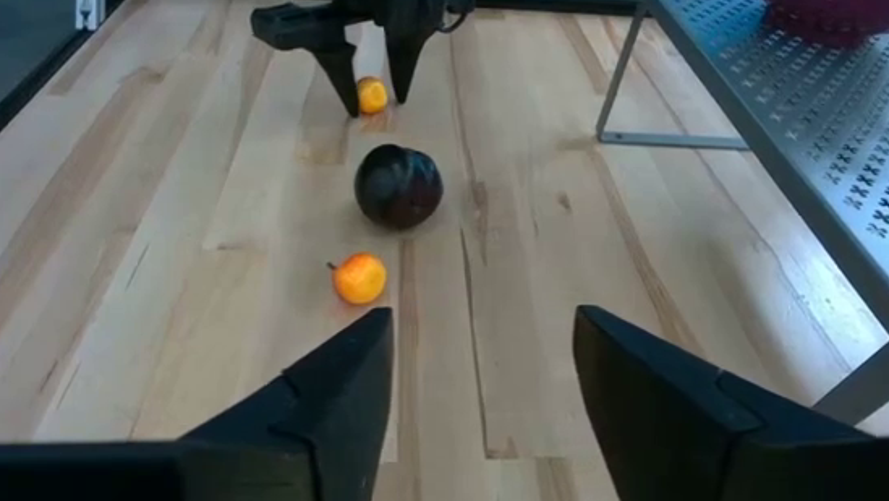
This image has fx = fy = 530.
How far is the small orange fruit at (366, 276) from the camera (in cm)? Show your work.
Actual size ≈ 3.2 cm
Edges: (336, 288), (386, 269)
Apparent size = √((386 - 336)² + (288 - 269)²) = 53 px
Depth = focal length · actual size / apparent size = 530 · 3.2 / 53 = 32.0 cm
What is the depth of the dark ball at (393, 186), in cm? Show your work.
Actual size ≈ 5.8 cm
Edges: (355, 177), (440, 198)
Apparent size = √((440 - 355)² + (198 - 177)²) = 88 px
Depth = focal length · actual size / apparent size = 530 · 5.8 / 88 = 34.9 cm
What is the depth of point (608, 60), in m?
0.599
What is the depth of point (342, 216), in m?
0.384
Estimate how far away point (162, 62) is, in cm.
52.0
